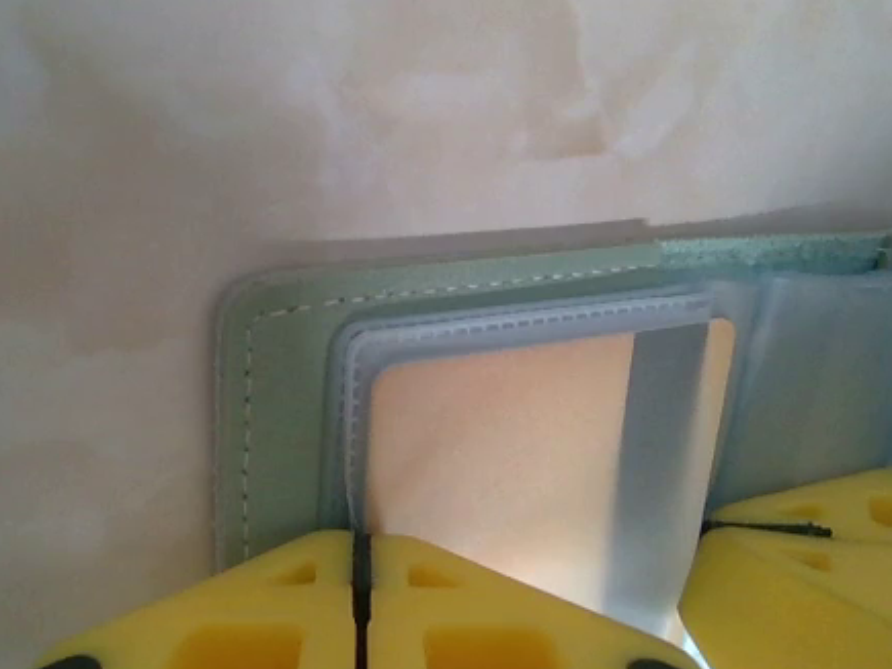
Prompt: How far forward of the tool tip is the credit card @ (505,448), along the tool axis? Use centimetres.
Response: 1.2 cm

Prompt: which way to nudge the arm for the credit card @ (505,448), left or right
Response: right

